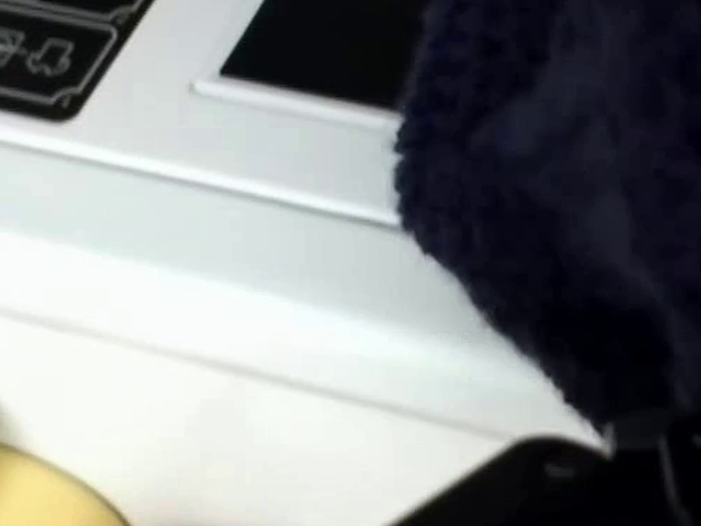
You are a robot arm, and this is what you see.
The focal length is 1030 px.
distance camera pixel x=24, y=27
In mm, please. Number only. 375
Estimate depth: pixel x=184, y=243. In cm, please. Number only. 31.3
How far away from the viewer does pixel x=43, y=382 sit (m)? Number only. 0.377
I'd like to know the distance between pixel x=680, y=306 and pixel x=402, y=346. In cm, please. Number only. 16.8
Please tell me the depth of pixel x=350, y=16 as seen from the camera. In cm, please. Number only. 35.5
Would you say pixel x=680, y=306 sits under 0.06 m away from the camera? no
